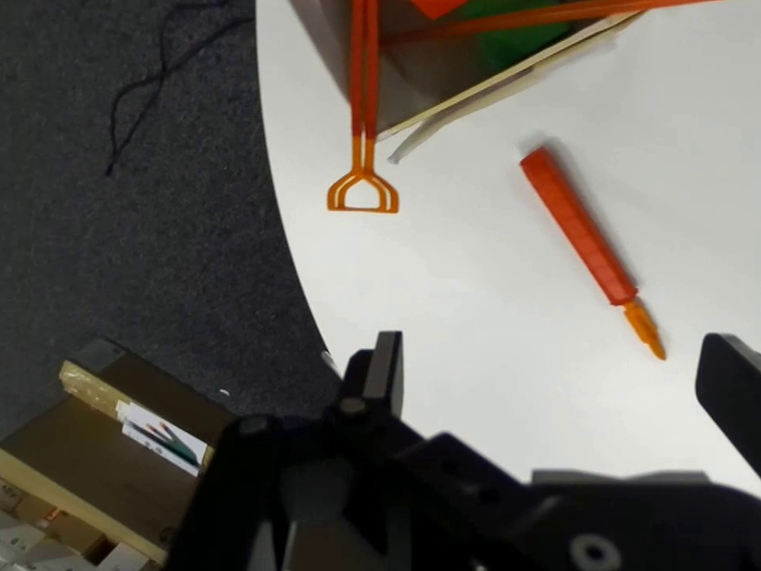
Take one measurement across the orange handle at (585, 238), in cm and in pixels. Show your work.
Actual size ≈ 13.4 cm
Edges: (531, 154), (627, 302)
Apparent size = √((627 - 531)² + (302 - 154)²) = 176 px
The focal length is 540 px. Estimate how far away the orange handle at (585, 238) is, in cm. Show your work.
Distance from the camera = focal length · actual size / apparent size = 540 · 13.4 / 176 = 41.1 cm
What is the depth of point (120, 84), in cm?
135.4
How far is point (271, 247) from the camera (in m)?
1.438
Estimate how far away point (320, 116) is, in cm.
43.5
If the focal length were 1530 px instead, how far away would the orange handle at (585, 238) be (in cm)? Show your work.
Distance from the camera = focal length · actual size / apparent size = 1530 · 13.4 / 176 = 116.5 cm
